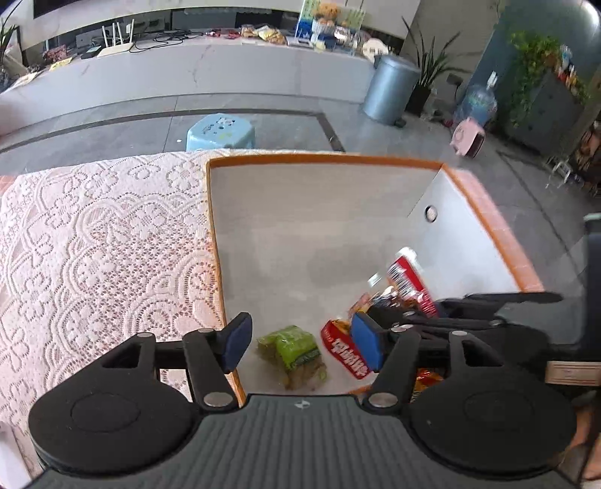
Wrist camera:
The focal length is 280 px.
Depth of point <183, 95> from the viewer, in inches?
Answer: The depth of point <183, 95> is 51.2 inches.
Depth of point <481, 281> from the viewer, in inches?
Answer: The depth of point <481, 281> is 11.6 inches.
Depth of point <445, 88> from the viewer, in inches?
Answer: The depth of point <445, 88> is 72.3 inches.
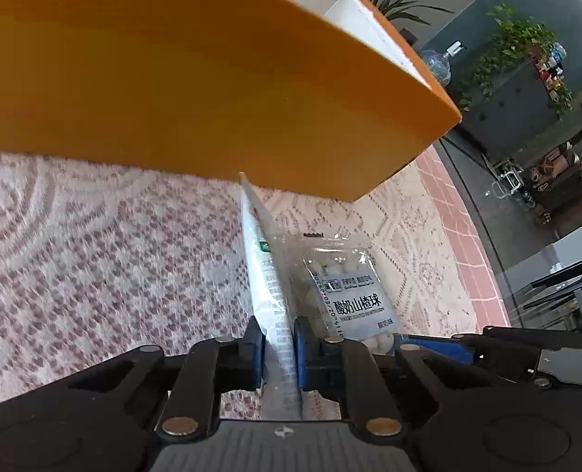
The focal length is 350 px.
Depth of point <455, 286> from the viewer, in inches?
Answer: The depth of point <455, 286> is 13.5 inches.
Depth of point <52, 200> from the viewer, in inches?
Answer: The depth of point <52, 200> is 5.5 inches.
Depth of point <85, 340> from the viewer, in inches?
Answer: The depth of point <85, 340> is 4.8 inches.
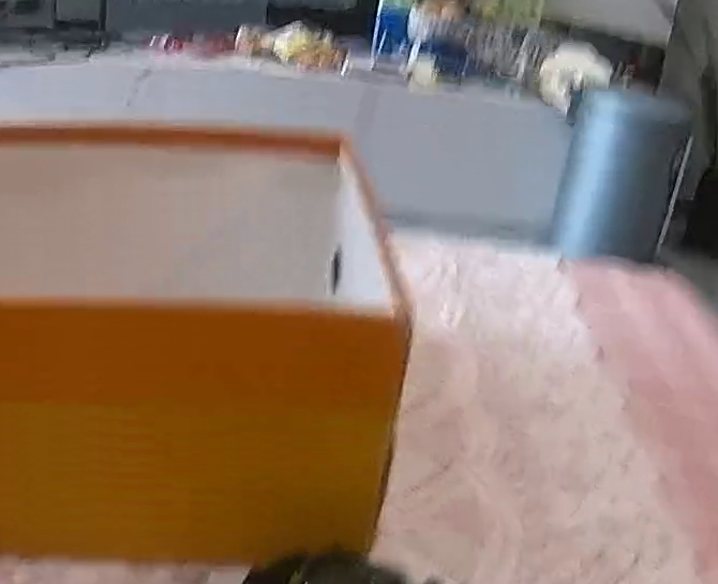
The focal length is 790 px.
Depth of point <429, 161> from the viewer, in inches?
Answer: The depth of point <429, 161> is 71.7 inches.
Depth of point <380, 233> from the viewer, in inches?
Answer: The depth of point <380, 233> is 13.4 inches.
Depth of point <459, 131> from the viewer, in inches?
Answer: The depth of point <459, 131> is 70.4 inches.
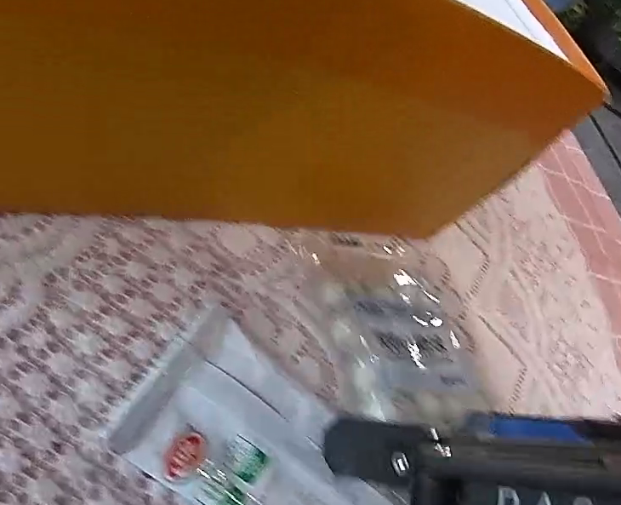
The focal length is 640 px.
Depth of point <533, 289> from the viewer, in inches?
Answer: The depth of point <533, 289> is 13.7 inches.
Depth of point <297, 337> from the viewer, in inches?
Answer: The depth of point <297, 337> is 9.1 inches.
Depth of point <509, 129> from the viewer, in inches?
Answer: The depth of point <509, 129> is 9.5 inches.
